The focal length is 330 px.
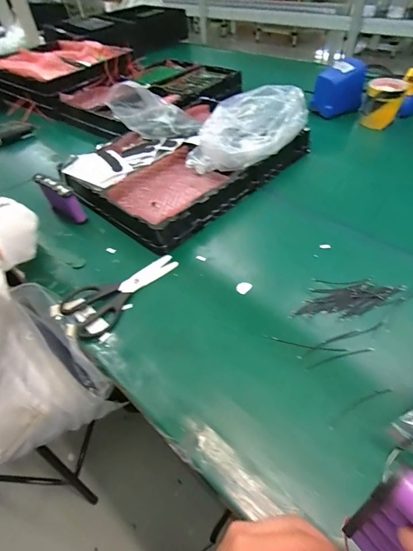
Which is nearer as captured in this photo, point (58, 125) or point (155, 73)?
point (58, 125)

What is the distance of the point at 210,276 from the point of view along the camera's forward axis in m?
0.545

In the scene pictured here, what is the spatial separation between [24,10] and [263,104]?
4.260ft

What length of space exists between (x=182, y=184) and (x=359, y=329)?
0.448m

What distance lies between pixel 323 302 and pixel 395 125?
772 mm

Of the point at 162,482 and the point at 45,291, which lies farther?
the point at 162,482

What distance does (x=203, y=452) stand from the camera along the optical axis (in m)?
0.360

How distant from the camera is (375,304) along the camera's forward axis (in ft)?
1.603

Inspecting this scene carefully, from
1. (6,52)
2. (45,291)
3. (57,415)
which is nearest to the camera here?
(45,291)

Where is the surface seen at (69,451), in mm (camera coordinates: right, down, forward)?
(-469, 603, 1130)

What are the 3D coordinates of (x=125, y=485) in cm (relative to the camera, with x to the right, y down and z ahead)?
(-25.9, 66.7, 104.7)

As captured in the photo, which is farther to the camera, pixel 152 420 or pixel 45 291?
pixel 45 291

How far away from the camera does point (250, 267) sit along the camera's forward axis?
1.837ft

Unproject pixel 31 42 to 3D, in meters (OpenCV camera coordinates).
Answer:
(-0.758, -1.010, 1.429)

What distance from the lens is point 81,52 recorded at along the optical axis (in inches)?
49.76

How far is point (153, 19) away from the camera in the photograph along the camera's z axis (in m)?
1.541

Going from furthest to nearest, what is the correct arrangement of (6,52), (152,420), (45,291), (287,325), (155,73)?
1. (6,52)
2. (155,73)
3. (45,291)
4. (287,325)
5. (152,420)

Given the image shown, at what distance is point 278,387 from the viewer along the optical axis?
0.415 meters

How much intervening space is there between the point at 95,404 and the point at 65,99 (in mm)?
931

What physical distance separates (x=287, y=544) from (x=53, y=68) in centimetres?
138.2

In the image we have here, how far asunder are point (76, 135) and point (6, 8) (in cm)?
76.2

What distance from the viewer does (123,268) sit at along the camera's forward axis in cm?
59.1

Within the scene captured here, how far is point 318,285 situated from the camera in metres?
0.515
